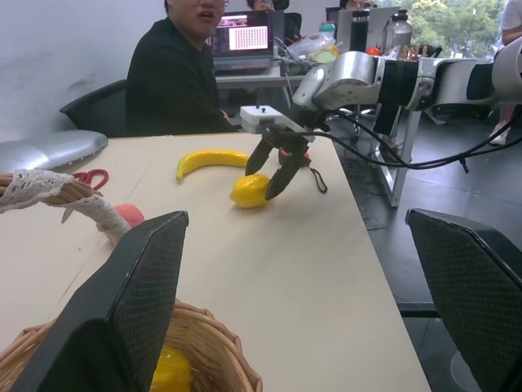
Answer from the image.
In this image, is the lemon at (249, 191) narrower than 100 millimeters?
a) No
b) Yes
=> b)
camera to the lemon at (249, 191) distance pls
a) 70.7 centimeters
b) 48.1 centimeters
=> b)
